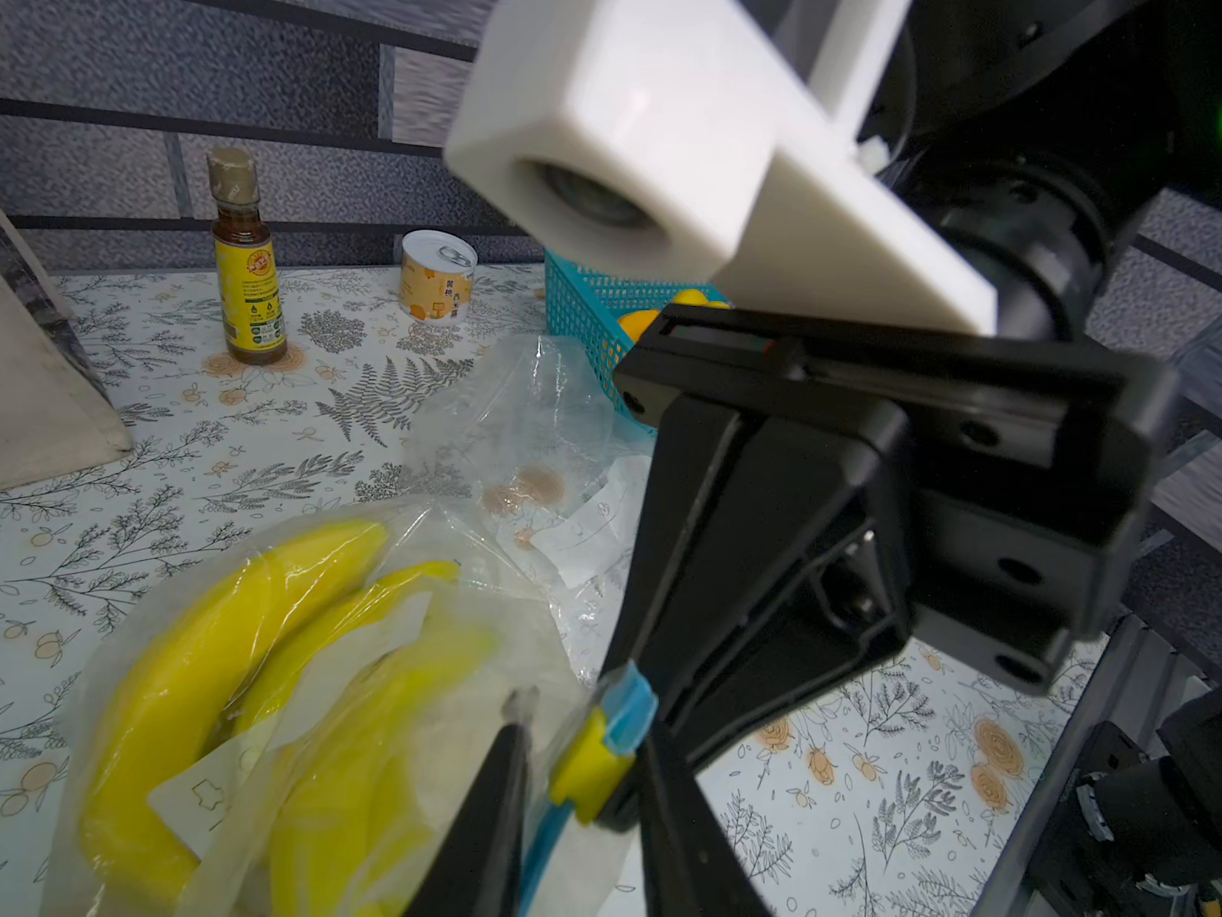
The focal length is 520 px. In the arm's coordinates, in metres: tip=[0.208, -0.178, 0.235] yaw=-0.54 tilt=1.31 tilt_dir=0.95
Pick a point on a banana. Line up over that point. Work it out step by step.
Banana: at (160, 717)
Going straight down, the gripper lands at: (575, 746)
Offset right in the picture ≈ -0.120 m
Offset up in the picture ≈ 0.042 m
Picture right, in the arm's axes = (cos(yaw), sin(yaw)) = (cos(-0.54), sin(-0.54)) = (0.858, -0.514)
Picture up, in the arm's axes = (-sin(yaw), cos(yaw)) = (0.514, 0.858)
Move = offset right · picture right + offset up · picture up = -0.120 · (0.858, -0.514) + 0.042 · (0.514, 0.858) = (-0.081, 0.098) m
Target = tip + move = (0.208, -0.178) + (-0.081, 0.098) = (0.127, -0.080) m
Distance to move = √((-0.081)² + 0.098²) = 0.127 m
Lined up already (within 0.02 m)? 0.127 ≥ 0.02, so no
